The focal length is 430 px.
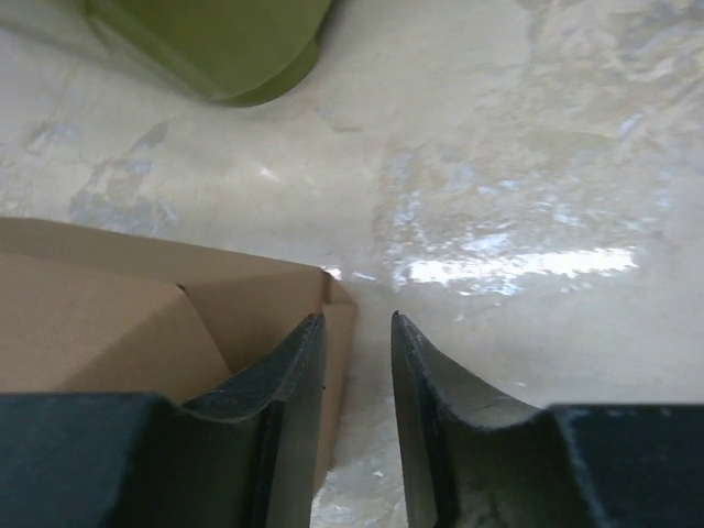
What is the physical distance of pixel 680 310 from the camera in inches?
7.62

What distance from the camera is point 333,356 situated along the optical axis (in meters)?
0.203

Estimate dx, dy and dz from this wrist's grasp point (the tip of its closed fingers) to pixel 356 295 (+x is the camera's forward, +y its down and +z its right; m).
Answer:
(0.084, -0.005, -0.001)

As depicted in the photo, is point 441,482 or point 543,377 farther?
point 543,377

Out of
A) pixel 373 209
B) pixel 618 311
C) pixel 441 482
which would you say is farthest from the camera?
pixel 373 209

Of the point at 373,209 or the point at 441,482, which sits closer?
the point at 441,482

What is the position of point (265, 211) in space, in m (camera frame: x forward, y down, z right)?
(0.253, -0.034, -0.056)

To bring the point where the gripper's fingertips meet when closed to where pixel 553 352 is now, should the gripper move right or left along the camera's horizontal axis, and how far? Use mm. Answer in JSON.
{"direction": "right", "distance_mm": 93}

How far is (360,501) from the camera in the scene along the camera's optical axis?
22.0cm

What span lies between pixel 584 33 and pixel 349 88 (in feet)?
0.414

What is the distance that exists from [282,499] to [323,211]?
18.7cm

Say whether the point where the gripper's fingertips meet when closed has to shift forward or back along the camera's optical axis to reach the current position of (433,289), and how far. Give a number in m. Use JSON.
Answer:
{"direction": "forward", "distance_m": 0.074}

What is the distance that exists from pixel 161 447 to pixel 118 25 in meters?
0.195

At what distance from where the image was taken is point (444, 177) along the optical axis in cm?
22.9

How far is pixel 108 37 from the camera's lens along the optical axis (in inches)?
7.23

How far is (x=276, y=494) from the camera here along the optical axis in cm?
6.7

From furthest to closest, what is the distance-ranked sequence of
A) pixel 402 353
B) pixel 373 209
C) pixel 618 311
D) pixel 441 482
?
pixel 373 209 > pixel 618 311 > pixel 402 353 > pixel 441 482

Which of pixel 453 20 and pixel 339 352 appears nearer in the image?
pixel 339 352

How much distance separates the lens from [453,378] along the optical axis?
0.088 metres

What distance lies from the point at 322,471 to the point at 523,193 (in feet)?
0.563

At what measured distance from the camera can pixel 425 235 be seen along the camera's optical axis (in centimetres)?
22.8

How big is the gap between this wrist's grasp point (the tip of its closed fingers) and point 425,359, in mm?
52

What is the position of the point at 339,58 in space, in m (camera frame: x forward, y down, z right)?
(0.253, -0.125, -0.013)

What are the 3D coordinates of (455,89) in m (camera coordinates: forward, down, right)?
(0.233, -0.098, 0.051)

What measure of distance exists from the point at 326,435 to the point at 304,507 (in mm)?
117

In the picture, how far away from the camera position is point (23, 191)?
30.5 centimetres

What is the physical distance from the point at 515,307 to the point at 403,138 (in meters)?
0.108
